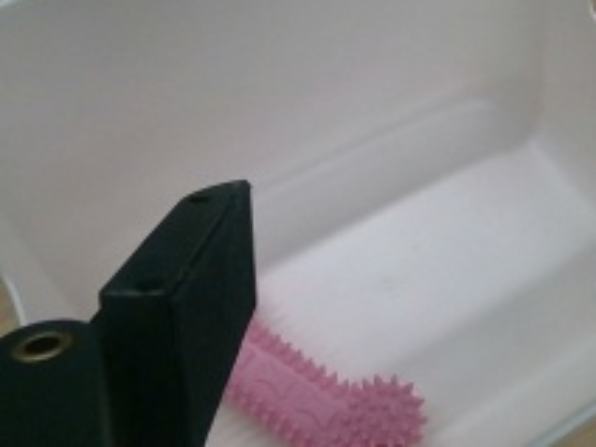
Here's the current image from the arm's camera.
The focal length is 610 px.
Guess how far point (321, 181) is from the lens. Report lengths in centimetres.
31.7 cm
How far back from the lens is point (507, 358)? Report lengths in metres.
0.269 m
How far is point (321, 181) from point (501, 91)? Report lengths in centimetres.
11.0 cm
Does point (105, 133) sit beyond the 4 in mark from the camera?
yes
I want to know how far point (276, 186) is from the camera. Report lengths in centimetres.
31.5 cm
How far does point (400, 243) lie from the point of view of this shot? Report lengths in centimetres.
30.0 cm
